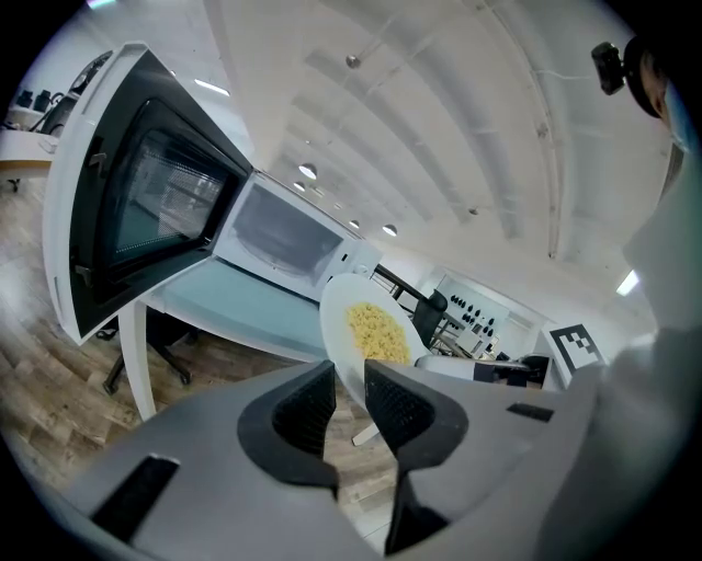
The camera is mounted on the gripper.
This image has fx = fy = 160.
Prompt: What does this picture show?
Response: It shows a gripper holding a white plate of yellow food near a white microwave with its door open.

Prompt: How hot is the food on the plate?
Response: I can't tell its temperature from the photo.

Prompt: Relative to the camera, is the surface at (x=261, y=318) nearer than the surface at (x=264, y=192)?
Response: yep

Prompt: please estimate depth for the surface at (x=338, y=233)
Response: Close to 45.9 cm.

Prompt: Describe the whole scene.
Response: A gripper with black fingers holds a white plate of small yellow pieces of food in front of an open microwave on a light blue table. Behind it is a large room with a wood-look floor, a white ceiling with hanging lamps, and some dark chairs. A person is partly visible at the right edge.

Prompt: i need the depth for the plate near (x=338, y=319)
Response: About 14.1 cm from the camera.

